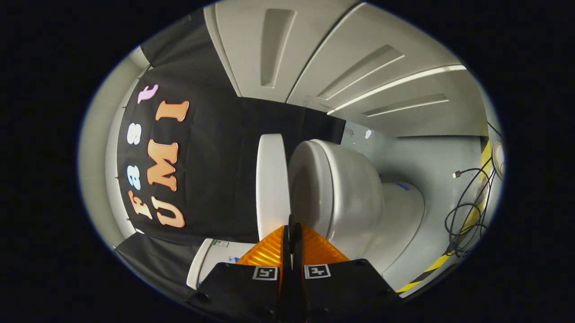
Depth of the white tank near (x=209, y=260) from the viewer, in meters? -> 0.392 metres
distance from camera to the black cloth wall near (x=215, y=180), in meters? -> 0.922 metres
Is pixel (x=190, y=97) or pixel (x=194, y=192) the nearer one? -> pixel (x=190, y=97)
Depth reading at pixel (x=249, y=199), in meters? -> 1.023 metres
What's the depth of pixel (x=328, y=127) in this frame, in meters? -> 0.993 metres
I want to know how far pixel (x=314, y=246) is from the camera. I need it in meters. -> 0.101 metres
